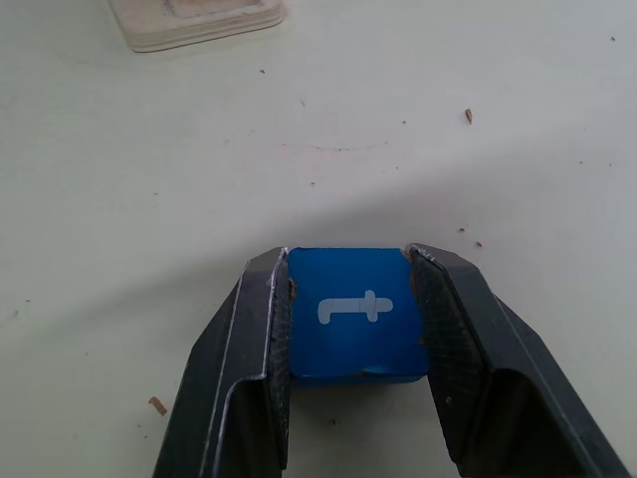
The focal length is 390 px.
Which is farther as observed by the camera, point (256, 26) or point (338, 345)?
point (256, 26)

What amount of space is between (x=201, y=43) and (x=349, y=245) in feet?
0.327

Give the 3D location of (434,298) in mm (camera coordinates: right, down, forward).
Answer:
(24, 12, 78)

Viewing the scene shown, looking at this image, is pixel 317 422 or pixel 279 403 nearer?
pixel 279 403

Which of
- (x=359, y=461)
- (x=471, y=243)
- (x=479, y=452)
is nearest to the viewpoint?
(x=479, y=452)

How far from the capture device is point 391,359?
0.090 m

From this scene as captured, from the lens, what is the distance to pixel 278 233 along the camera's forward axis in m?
0.120

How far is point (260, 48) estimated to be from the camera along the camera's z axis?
6.10 inches

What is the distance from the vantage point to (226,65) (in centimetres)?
14.9

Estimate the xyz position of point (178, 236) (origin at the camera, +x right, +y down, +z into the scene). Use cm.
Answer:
(-3.9, -0.1, 11.5)

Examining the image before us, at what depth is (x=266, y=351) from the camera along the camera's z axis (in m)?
0.063

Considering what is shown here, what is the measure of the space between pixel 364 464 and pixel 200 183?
0.091 metres

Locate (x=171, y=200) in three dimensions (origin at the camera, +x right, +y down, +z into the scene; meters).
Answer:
(-0.043, -0.012, 0.120)

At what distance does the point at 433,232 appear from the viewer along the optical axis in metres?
0.125

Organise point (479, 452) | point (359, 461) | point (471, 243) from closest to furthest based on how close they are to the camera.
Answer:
point (479, 452)
point (359, 461)
point (471, 243)

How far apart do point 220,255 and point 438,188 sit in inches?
2.96

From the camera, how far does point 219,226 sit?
0.388 feet

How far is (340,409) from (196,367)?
0.050 m

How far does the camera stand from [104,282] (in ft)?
0.349

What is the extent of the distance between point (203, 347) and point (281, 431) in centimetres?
2.0

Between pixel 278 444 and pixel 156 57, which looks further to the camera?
pixel 156 57

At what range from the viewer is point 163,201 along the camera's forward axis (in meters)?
0.120

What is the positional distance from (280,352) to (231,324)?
1.1cm
